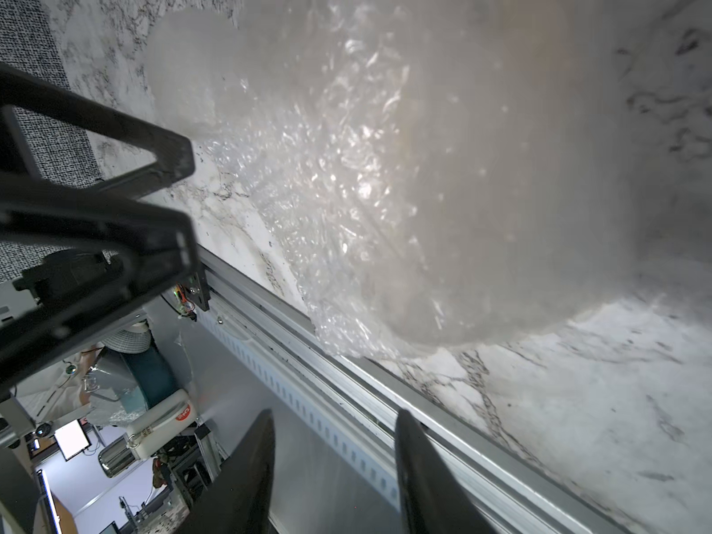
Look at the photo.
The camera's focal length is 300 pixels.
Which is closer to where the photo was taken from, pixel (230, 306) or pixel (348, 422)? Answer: Pixel (348, 422)
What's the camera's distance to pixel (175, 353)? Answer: Approximately 619 millimeters
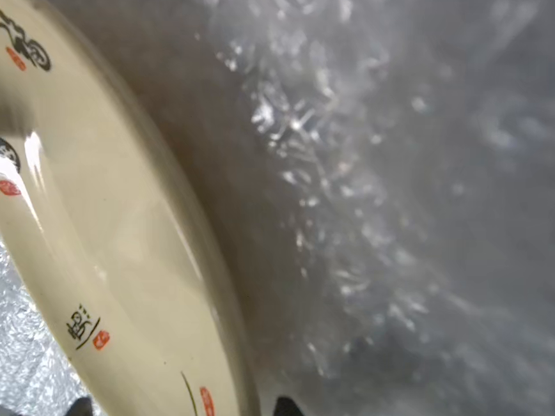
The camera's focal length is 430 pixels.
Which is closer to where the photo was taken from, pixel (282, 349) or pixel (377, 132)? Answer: Pixel (377, 132)
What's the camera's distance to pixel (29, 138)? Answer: Approximately 130 millimeters
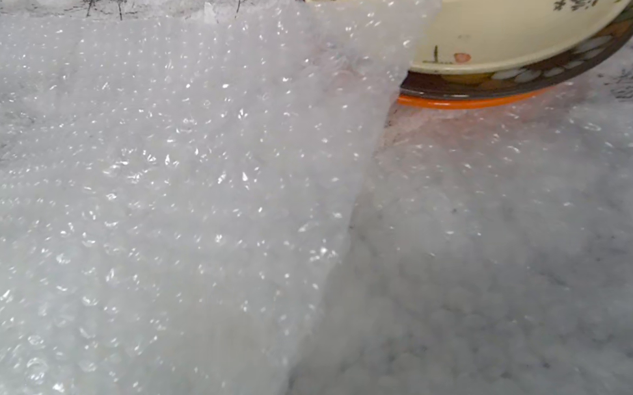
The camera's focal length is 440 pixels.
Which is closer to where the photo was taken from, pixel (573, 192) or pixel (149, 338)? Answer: Pixel (149, 338)
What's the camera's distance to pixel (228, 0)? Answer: Approximately 287 millimeters
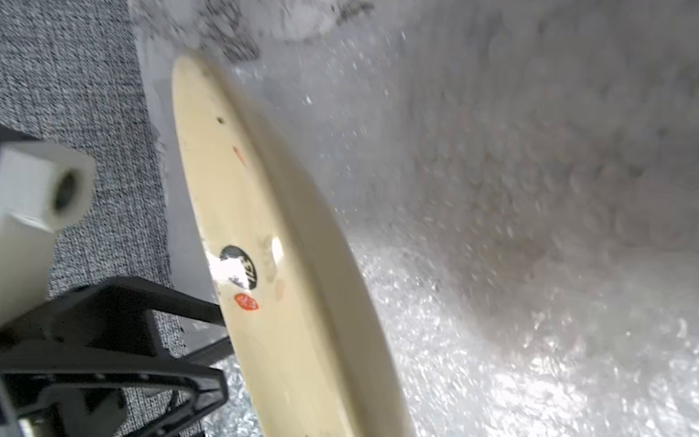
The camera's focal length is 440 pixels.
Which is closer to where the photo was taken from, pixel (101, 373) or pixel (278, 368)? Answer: Pixel (278, 368)
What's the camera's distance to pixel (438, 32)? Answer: Approximately 186 millimeters
